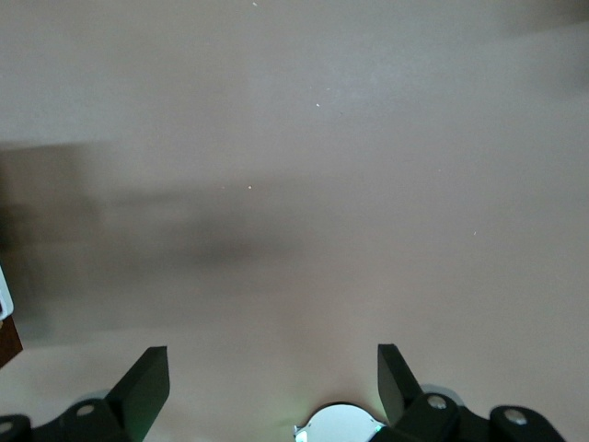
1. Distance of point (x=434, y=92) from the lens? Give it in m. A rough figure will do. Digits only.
0.54
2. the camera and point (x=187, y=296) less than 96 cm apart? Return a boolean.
true
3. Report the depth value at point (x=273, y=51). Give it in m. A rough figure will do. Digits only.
0.54
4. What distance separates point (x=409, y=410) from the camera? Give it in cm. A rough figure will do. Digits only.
10
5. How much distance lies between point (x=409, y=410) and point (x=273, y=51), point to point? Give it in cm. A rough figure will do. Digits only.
54
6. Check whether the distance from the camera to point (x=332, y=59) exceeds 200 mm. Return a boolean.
true
